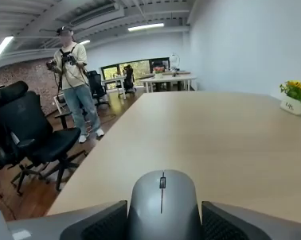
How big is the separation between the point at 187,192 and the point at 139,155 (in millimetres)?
193

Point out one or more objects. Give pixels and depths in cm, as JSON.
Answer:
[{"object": "grey HP computer mouse", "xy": [161, 233], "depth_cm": 5.8}]

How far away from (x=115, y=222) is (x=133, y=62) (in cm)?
677.7

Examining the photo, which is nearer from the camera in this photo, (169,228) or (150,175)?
(169,228)

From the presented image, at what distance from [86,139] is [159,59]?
5396 mm

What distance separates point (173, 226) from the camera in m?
0.061

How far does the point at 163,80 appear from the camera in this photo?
1.789 meters

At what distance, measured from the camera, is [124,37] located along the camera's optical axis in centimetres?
552.4

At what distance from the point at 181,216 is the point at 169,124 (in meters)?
0.331

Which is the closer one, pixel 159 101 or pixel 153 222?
pixel 153 222

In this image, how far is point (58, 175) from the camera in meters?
1.082

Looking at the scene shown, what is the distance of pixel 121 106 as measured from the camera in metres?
3.784

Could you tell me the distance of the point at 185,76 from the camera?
2.024 m

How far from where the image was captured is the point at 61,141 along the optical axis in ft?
3.709

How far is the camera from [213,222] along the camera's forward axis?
0.055 meters

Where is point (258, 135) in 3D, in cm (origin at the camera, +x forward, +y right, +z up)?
(26.6, 31.1, -3.2)

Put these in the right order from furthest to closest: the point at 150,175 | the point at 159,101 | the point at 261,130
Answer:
the point at 159,101 > the point at 261,130 > the point at 150,175

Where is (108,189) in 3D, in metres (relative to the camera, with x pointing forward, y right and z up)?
(0.189, -0.079, -0.121)
